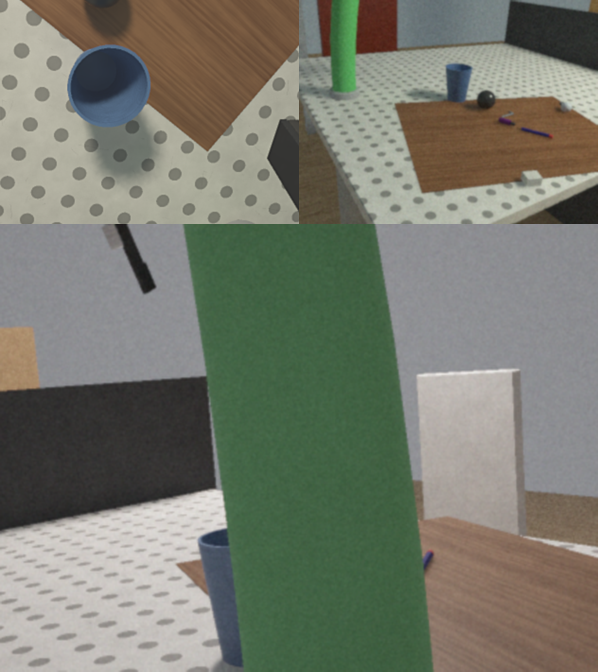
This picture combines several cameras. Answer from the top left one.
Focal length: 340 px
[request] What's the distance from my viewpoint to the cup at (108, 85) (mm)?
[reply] The camera is 434 millimetres from the cup at (108, 85).
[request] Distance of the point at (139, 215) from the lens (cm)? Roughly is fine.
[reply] 50 centimetres.
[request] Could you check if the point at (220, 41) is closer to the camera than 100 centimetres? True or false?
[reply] True
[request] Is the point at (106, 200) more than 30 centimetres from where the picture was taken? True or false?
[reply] True
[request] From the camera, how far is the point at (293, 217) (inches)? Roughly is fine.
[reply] 23 inches, roughly.
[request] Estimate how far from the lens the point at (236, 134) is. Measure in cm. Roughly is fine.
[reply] The point at (236, 134) sits about 51 centimetres away.
